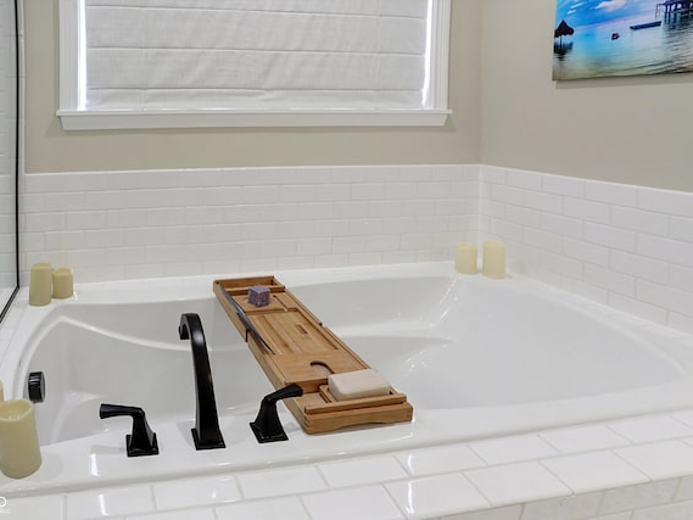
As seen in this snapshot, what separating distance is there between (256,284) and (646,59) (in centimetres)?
160

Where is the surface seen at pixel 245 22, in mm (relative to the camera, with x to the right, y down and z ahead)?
(-402, -944, 2974)

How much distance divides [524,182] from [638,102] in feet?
2.26

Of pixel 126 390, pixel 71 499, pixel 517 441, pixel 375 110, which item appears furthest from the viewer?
pixel 375 110

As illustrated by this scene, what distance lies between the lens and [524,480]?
4.54 feet

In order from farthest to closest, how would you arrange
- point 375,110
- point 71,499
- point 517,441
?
point 375,110 → point 517,441 → point 71,499

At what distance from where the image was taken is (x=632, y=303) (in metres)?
2.49

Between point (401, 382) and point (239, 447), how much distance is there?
145 cm

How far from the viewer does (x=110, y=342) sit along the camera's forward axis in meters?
2.68

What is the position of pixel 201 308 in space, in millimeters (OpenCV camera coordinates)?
(-538, 181, 2783)

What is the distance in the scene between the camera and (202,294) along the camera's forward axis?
2.82 m

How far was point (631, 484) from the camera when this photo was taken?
1388 mm

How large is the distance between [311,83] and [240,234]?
2.27ft

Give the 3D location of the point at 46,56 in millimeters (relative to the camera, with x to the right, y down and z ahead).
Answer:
(-1097, -745, 2753)

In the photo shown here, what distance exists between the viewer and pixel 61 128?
2.81 meters

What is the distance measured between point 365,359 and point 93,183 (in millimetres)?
1254

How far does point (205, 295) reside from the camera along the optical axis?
110 inches

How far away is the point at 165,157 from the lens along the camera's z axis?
9.62 ft

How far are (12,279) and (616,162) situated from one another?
7.18 ft

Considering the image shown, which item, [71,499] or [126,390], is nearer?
[71,499]

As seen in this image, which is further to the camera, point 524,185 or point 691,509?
point 524,185

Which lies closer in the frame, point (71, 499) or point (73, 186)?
point (71, 499)

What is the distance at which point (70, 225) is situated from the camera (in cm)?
287
